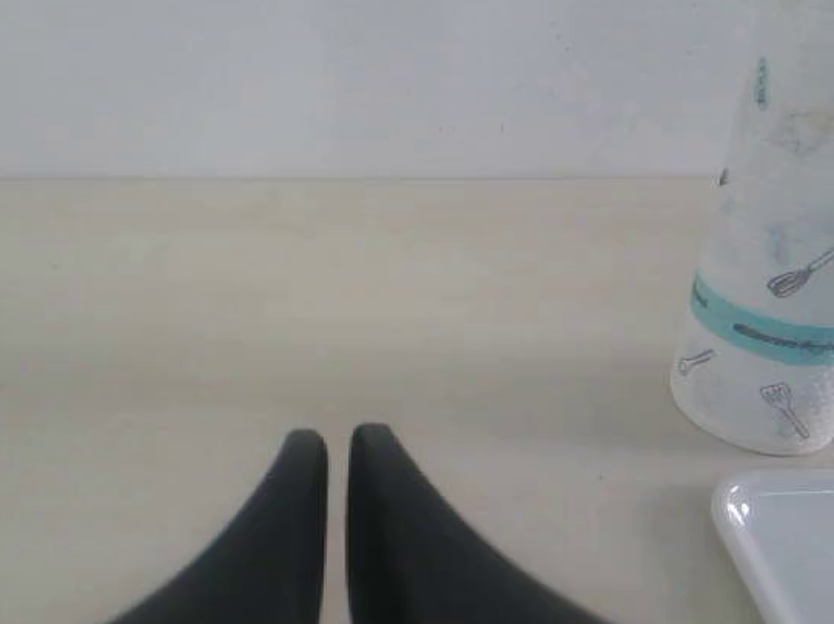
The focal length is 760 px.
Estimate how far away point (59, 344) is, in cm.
47.1
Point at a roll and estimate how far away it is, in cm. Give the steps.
Position in the image: (771, 273)
Endpoints: (751, 60), (751, 450)
Apparent span = 450 - 60 = 390 px
Physical span: about 18.6 cm
Depth = focal length * physical span / apparent span = 760 * 18.6 / 390 = 36.2 cm
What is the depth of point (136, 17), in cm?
60.4
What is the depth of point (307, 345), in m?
0.465
